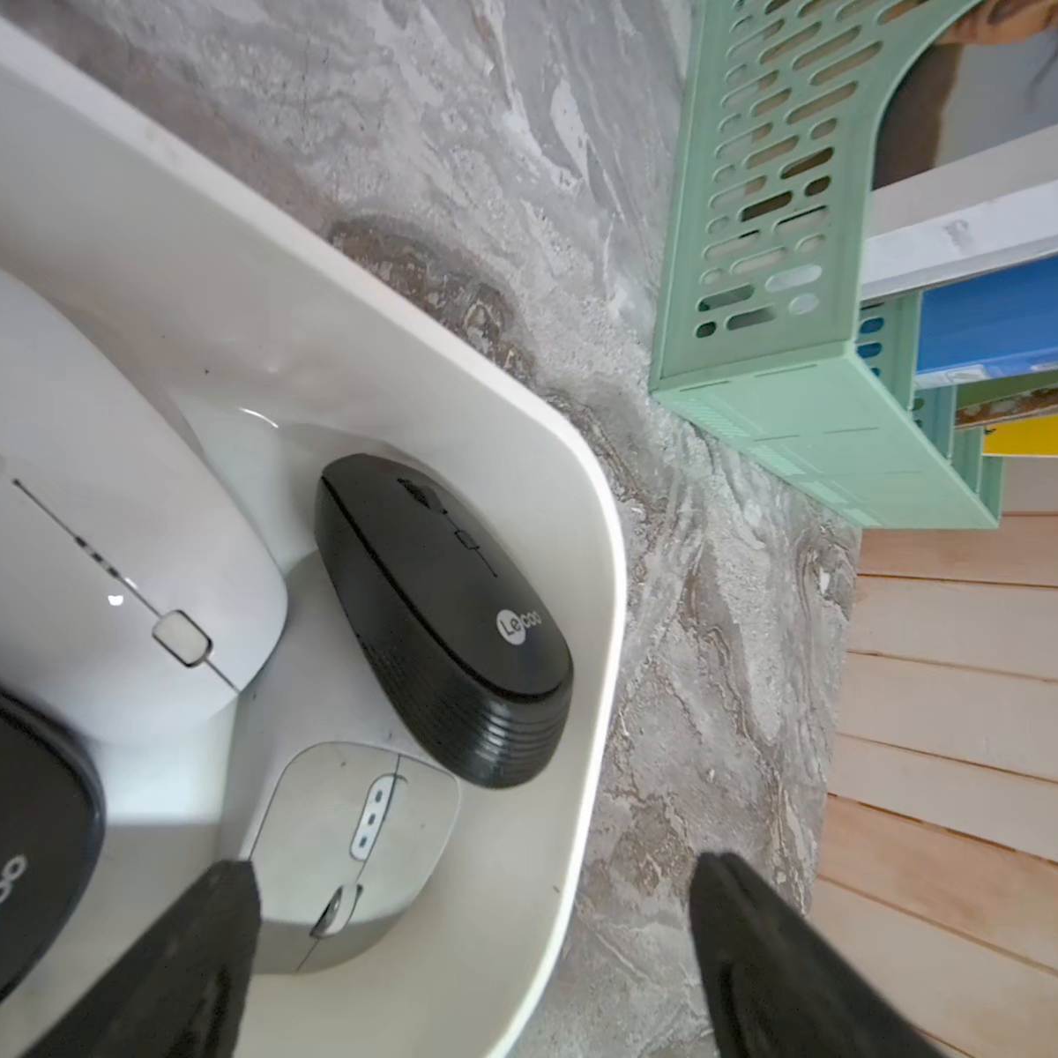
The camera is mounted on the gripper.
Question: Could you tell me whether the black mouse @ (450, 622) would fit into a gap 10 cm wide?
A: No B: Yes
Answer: B

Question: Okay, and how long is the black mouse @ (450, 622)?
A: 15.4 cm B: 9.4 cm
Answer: B

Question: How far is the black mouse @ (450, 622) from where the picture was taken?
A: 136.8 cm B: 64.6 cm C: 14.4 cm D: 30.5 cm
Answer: C

